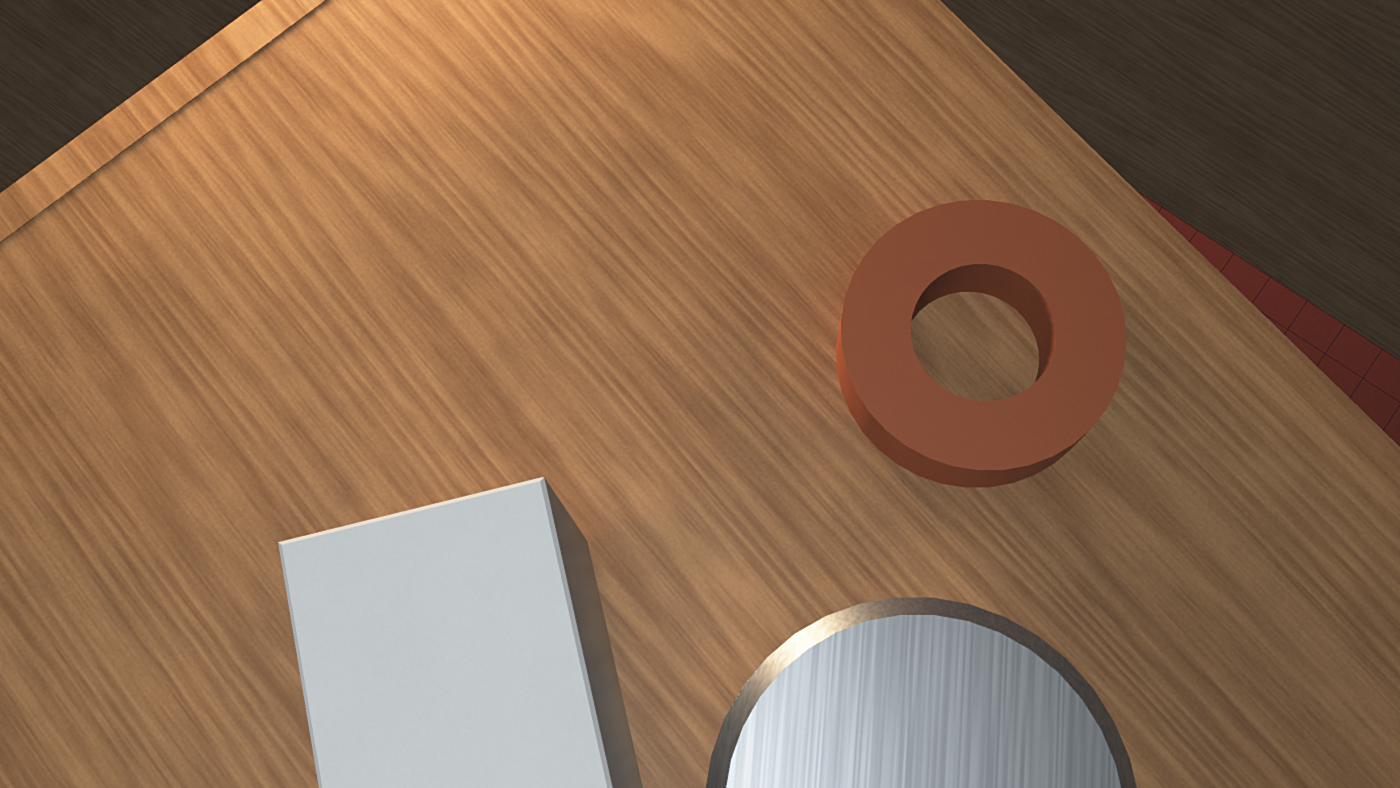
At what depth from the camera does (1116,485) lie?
326mm

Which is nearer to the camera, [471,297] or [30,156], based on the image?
[471,297]

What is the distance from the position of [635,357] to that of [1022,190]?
0.335 ft

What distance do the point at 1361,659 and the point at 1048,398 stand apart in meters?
0.09

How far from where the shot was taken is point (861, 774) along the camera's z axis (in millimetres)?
277

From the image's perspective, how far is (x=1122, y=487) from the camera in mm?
326

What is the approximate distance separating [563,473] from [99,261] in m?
0.13

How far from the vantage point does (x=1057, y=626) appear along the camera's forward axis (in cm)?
31.8

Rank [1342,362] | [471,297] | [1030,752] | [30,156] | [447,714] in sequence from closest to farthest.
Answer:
[447,714], [1030,752], [471,297], [1342,362], [30,156]

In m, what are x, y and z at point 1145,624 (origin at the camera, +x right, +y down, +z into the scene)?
(0.099, 0.051, 0.318)

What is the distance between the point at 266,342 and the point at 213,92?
0.07 m

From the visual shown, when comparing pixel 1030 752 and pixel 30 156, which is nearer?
pixel 1030 752

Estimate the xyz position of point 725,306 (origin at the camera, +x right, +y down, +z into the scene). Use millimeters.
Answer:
(6, -21, 340)

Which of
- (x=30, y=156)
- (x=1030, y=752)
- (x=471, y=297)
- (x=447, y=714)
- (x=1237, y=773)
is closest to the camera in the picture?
(x=447, y=714)

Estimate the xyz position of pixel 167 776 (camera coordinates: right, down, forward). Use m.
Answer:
(-0.118, 0.085, 0.316)

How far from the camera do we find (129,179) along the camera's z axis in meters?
0.35

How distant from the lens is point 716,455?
13.03 inches

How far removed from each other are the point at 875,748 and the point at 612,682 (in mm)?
57

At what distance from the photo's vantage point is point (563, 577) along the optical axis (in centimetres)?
25.2

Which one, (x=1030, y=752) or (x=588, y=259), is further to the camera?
(x=588, y=259)

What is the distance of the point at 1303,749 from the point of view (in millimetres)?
309

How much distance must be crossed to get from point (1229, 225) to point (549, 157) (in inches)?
56.34

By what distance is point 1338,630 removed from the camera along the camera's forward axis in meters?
0.32
